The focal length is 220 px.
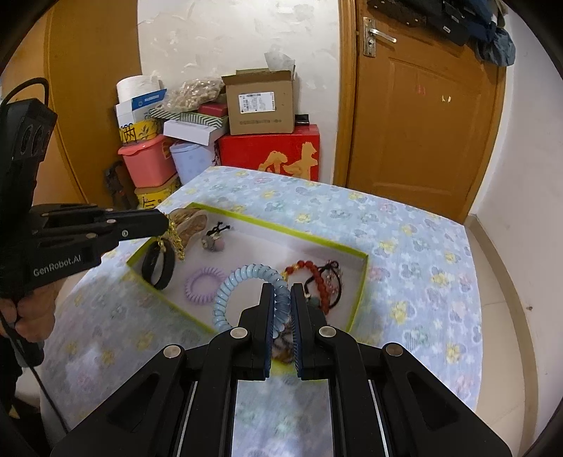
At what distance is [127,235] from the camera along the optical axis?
0.498ft

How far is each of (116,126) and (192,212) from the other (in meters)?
0.818

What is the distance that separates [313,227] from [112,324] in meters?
0.329

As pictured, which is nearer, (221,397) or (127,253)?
(221,397)

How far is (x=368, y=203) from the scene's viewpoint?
0.375m

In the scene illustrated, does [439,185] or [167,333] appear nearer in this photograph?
[167,333]

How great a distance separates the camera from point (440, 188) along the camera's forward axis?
3.182 ft

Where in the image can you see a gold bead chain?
[175,236]

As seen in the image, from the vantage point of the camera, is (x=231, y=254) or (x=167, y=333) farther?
(x=231, y=254)

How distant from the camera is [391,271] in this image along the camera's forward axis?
0.263 m

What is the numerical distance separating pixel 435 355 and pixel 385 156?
0.998 m

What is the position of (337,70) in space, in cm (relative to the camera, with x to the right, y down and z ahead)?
(24.5, -70.0, 69.1)

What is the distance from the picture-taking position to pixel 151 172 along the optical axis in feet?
2.548

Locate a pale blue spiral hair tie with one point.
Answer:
(243, 285)

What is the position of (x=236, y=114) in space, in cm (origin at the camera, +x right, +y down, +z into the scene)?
(-16.3, -46.7, 72.4)

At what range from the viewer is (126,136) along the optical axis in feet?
2.218

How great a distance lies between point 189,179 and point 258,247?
2.212ft

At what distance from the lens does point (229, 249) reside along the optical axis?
30.2 cm

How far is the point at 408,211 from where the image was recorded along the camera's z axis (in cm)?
35.4

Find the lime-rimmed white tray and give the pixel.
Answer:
[356,294]
